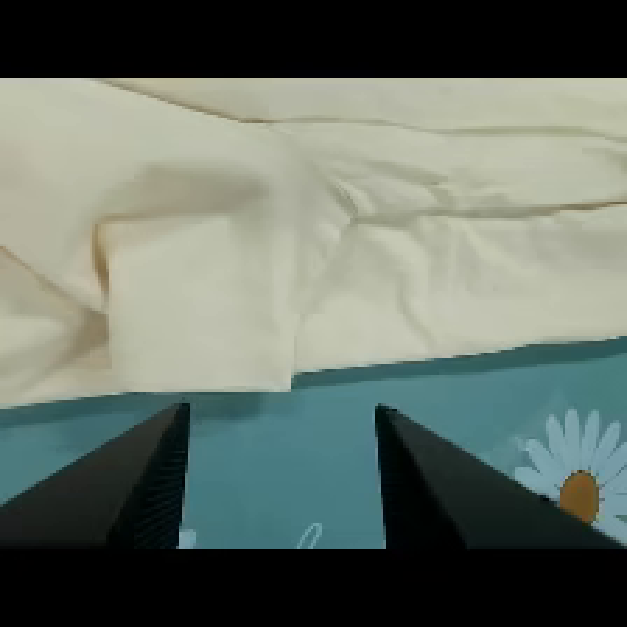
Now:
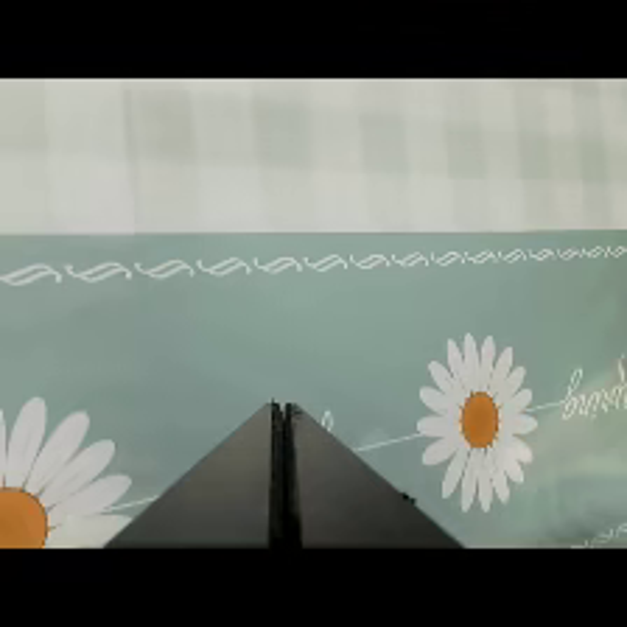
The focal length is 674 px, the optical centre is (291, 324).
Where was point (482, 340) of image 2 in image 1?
[586, 415]
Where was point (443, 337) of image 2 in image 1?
[544, 414]
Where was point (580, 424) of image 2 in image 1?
out of view
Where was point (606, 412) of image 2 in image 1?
out of view
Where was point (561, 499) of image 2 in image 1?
out of view
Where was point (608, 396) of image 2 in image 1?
out of view
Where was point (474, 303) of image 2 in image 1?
[579, 376]
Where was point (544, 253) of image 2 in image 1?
out of view
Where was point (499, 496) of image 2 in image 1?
hidden
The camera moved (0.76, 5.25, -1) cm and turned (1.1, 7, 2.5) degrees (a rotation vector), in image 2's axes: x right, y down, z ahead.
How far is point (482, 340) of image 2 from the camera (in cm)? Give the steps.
In image 1: (586, 415)
Lens distortion: small
Corrected for the turn = (586, 415) rotated by (-1.1, -7, -2.5) degrees = (497, 413)
Parallax in y = 413 − 340 = 73 px
Pixels from centre = 413 − 324 = 89 px
Depth = (focal length × move down − pixels from centre × move ahead) / parallax = (674 × 5.25 − 89 × (-1)) / 73 = (3538.5 − (-89)) / 73 = 3627.5 / 73 = 49.7 cm
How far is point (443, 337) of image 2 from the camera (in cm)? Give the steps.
In image 1: (544, 414)
Lens distortion: small
Corrected for the turn = (544, 414) rotated by (-1.1, -7, -2.5) degrees = (458, 415)
Parallax in y = 415 − 337 = 78 px
Pixels from centre = 415 − 324 = 91 px
Depth = (focal length × move down − pixels from centre × move ahead) / parallax = (674 × 5.25 − 91 × (-1)) / 78 = (3538.5 − (-91)) / 78 = 3629.5 / 78 = 46.5 cm
